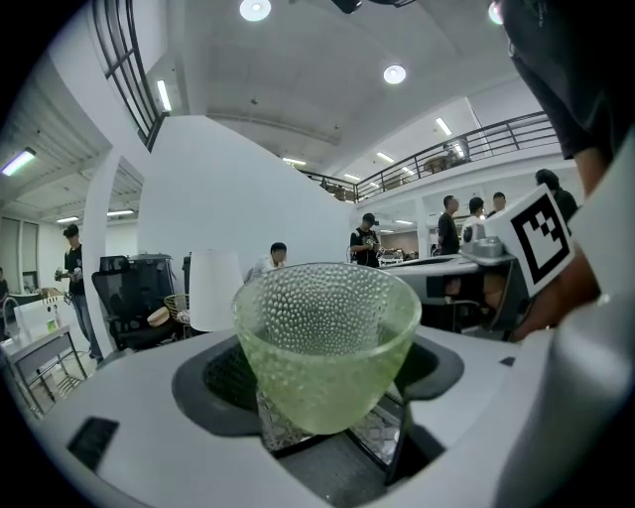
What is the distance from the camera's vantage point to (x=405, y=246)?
7372 mm

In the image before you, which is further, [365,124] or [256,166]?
[365,124]

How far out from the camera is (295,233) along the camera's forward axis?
2.751 metres

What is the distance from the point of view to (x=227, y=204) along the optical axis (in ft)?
6.887

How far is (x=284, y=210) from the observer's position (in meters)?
2.619

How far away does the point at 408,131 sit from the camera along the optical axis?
4315mm

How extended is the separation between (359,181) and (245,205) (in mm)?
7814

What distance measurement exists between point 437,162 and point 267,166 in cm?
442.5

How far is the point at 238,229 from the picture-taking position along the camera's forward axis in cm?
220.7

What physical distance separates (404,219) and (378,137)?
3335 millimetres

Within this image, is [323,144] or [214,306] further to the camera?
[323,144]

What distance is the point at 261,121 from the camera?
14.167 feet

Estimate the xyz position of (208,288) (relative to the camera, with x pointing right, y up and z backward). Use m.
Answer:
(-0.230, -0.072, -0.265)

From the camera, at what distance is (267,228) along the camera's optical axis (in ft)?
8.090

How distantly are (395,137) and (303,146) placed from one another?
401.2 cm

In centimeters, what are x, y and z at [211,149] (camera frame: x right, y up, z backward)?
(-180.4, 174.4, -187.4)
